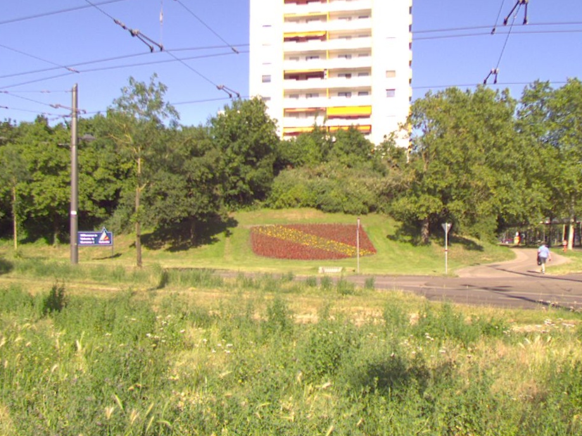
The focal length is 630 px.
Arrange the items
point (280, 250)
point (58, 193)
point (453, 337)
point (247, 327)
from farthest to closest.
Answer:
point (58, 193) > point (280, 250) > point (247, 327) > point (453, 337)

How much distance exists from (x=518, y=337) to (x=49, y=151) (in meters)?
50.7

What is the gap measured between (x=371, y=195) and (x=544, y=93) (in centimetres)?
3294

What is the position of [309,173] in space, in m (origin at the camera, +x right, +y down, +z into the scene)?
(1.67, -3.95, 57.33)

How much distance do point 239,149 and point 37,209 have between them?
1762cm

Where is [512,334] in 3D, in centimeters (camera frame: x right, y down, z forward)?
(326, 167, 929)

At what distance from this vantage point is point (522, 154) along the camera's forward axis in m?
68.9

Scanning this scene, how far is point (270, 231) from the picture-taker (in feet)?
163

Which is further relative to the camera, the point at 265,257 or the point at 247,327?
the point at 265,257

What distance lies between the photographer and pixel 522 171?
7055 centimetres

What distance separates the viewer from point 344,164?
58834mm

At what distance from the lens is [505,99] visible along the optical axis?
75.4 m

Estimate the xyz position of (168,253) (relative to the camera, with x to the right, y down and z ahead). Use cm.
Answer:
(-907, 258, 4676)

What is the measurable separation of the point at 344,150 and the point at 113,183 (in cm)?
2223

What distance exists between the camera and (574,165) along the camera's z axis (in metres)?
75.2

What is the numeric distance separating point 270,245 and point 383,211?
12440 mm

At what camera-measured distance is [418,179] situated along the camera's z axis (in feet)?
167

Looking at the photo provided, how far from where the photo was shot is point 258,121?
172 ft

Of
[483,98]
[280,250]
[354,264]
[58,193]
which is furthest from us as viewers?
[483,98]

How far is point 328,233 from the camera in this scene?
161ft

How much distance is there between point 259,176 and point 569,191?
45.2 metres

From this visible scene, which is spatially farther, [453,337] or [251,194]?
[251,194]

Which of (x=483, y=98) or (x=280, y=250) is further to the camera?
(x=483, y=98)
